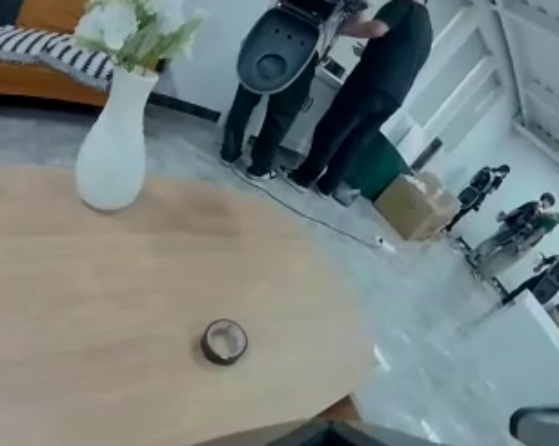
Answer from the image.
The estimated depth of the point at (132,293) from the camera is 0.32 metres.
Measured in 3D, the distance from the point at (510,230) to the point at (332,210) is 3.12 metres.
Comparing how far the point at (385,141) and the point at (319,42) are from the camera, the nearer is the point at (319,42).
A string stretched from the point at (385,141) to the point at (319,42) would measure 1.51 metres.
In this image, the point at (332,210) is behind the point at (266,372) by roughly 1.83 metres.
